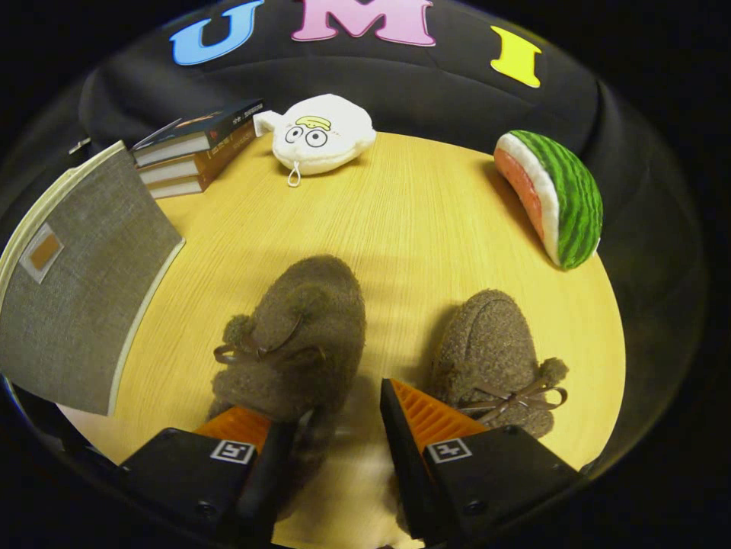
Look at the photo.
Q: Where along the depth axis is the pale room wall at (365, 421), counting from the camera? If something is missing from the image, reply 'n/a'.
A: n/a
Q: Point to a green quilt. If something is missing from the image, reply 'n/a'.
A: n/a
